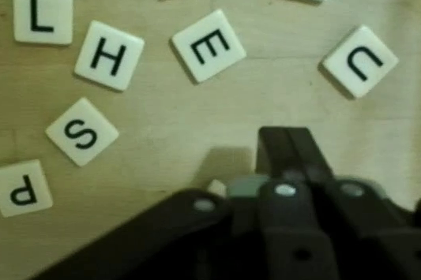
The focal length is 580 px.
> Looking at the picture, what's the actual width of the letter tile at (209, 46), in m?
Around 0.020 meters, I'd say.
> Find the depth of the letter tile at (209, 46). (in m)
Looks like 0.191 meters.
